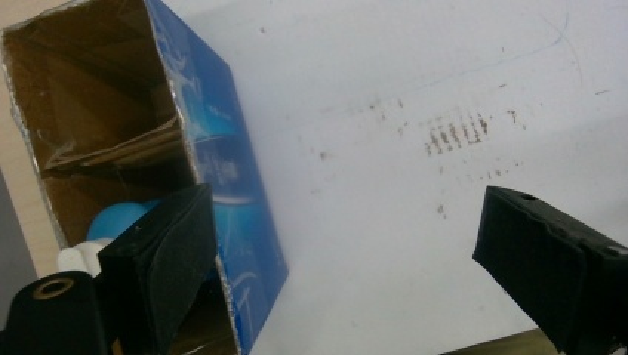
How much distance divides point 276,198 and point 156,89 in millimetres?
182

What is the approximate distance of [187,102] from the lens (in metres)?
0.21

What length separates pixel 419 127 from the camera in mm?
356

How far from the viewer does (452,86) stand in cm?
35.2

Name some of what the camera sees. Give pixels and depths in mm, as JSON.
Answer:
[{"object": "carton", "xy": [237, 184], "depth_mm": 270}]

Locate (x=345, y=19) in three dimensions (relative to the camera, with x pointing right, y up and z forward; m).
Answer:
(0.035, 0.175, 0.353)

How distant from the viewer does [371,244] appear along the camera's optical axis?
0.36 metres

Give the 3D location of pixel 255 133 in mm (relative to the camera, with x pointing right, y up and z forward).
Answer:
(-66, 50, 362)

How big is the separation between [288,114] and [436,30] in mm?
187

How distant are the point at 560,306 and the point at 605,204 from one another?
0.39 meters

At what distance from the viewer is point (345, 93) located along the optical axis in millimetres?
357

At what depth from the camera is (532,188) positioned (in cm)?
35.5

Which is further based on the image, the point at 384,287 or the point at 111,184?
the point at 384,287

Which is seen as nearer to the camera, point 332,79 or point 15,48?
point 15,48

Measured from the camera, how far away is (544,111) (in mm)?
350

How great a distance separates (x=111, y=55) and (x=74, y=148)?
9.3 centimetres

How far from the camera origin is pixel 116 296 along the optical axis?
0.199 feet

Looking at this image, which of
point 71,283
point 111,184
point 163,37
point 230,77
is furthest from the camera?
point 230,77
